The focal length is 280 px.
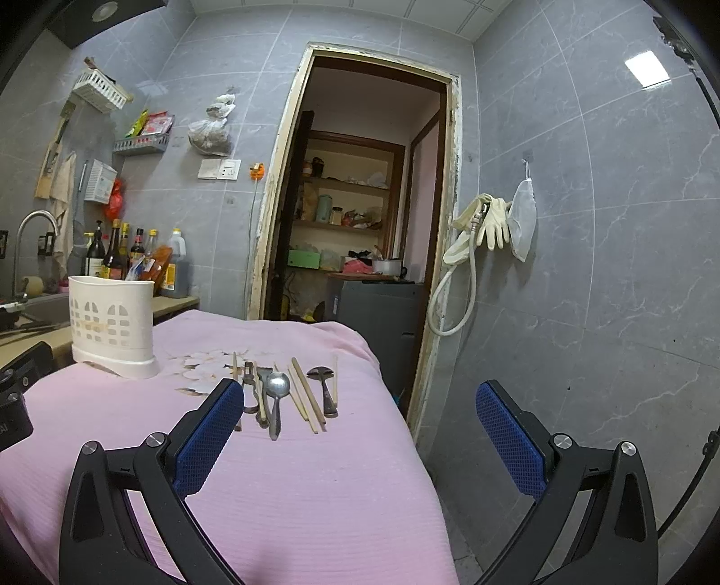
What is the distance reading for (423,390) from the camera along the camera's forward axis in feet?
3.726

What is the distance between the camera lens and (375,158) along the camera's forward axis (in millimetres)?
2290

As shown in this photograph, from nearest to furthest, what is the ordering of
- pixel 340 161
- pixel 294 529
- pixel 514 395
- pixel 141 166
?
pixel 294 529 → pixel 514 395 → pixel 141 166 → pixel 340 161

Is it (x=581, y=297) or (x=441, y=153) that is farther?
(x=441, y=153)

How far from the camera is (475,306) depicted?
3.345ft

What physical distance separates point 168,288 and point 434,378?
3.666 feet

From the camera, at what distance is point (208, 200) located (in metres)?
0.903

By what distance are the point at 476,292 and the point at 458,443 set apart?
608 mm

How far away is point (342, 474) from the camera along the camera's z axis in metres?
0.207

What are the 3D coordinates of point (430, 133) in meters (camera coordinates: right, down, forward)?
(0.533, -1.210, 1.698)

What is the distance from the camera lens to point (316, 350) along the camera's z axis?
0.545 m

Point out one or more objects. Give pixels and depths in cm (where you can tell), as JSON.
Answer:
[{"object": "open doorway", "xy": [360, 202], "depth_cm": 233.4}, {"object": "white plastic utensil holder", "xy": [112, 326]}, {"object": "steel spoon", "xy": [276, 389], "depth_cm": 34.2}, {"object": "pink cloth-covered table", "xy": [292, 472], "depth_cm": 20.0}]

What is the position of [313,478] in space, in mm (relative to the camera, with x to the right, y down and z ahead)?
(-37, 150, 197)

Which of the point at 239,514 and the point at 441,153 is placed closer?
the point at 239,514

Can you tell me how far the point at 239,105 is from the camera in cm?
86.5

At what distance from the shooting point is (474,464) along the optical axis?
0.811m

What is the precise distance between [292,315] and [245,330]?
5.516 feet

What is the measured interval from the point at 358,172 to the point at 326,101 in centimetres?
71.5
